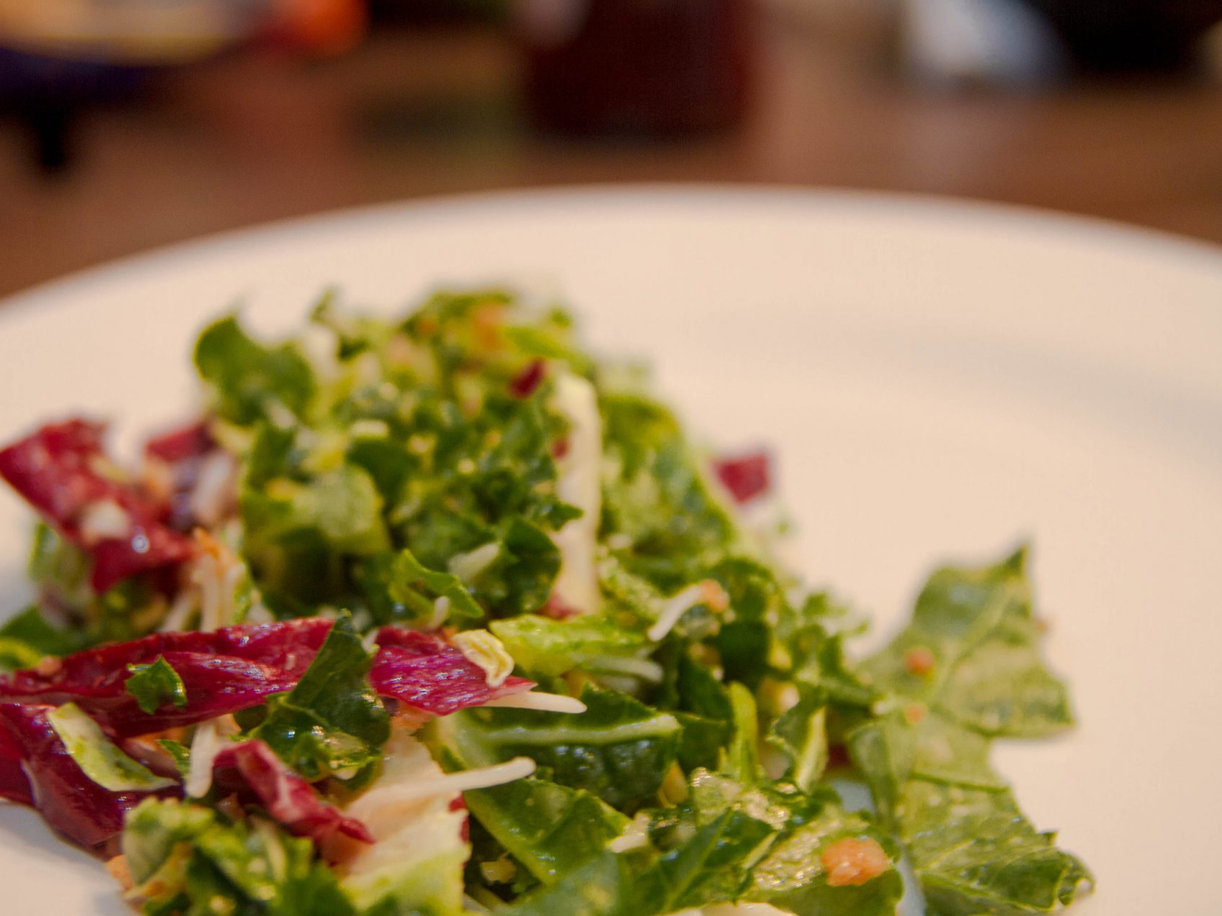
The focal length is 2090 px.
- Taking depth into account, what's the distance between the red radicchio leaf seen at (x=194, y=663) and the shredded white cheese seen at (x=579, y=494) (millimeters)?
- About 58 mm
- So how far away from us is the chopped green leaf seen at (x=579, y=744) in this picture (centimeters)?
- About 24.0 cm
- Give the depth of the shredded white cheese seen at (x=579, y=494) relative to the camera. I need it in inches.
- About 10.6 in
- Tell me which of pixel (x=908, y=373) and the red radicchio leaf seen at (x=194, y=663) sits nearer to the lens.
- The red radicchio leaf seen at (x=194, y=663)
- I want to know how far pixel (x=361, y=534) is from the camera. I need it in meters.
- About 0.264 m
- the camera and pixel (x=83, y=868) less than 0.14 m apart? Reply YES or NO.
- NO
